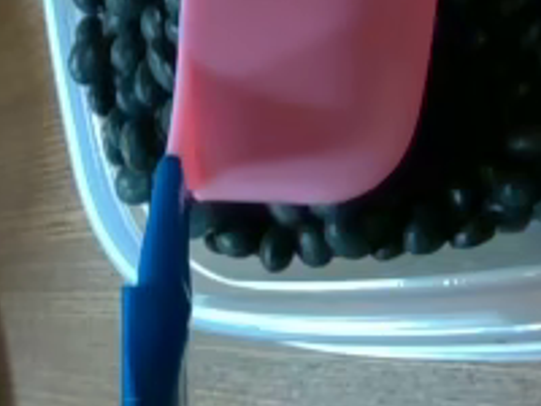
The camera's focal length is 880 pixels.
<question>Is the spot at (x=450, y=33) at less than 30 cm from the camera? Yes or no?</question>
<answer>yes</answer>
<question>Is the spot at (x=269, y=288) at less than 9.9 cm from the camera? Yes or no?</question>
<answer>no</answer>
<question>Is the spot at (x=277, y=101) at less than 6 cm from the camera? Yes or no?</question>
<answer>no</answer>
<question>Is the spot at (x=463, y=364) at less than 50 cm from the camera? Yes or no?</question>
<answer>yes</answer>
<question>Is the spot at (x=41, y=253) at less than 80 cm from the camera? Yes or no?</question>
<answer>yes</answer>
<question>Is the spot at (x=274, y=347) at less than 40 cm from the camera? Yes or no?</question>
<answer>yes</answer>
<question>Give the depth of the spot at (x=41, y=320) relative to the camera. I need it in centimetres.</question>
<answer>32.9</answer>
